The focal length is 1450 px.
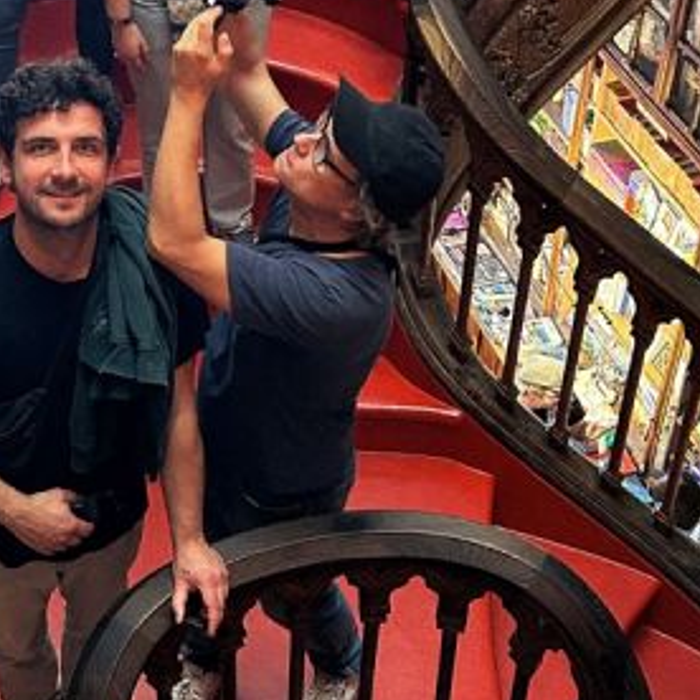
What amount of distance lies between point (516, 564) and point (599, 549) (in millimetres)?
1264

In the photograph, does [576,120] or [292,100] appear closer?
[292,100]

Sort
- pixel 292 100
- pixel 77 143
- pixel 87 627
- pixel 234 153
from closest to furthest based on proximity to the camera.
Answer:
pixel 77 143 → pixel 87 627 → pixel 234 153 → pixel 292 100

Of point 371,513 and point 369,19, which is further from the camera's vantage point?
point 369,19

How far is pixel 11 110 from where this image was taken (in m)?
2.16

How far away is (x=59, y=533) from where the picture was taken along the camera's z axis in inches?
91.9

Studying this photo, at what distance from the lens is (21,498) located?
7.58 ft

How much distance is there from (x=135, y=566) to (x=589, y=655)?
124 cm

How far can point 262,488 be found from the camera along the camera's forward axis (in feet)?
8.48

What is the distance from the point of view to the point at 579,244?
3.08 m

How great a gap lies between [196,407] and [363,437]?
1.15 meters

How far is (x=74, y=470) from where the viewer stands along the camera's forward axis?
2354mm

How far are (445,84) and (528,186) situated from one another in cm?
28

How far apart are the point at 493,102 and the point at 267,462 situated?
3.18 feet

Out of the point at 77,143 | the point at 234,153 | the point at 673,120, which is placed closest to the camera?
the point at 77,143

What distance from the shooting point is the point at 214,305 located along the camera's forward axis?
89.6 inches

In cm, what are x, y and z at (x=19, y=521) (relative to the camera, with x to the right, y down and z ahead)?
(-53, 28, 231)

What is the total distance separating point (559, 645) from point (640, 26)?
557 cm

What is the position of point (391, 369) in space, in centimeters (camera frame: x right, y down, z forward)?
(10, 5, 367)

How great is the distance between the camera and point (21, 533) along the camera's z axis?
2.33 meters

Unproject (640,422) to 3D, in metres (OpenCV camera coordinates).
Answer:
(1.47, 0.36, 7.70)

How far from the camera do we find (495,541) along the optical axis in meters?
2.40

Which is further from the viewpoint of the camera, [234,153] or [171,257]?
[234,153]
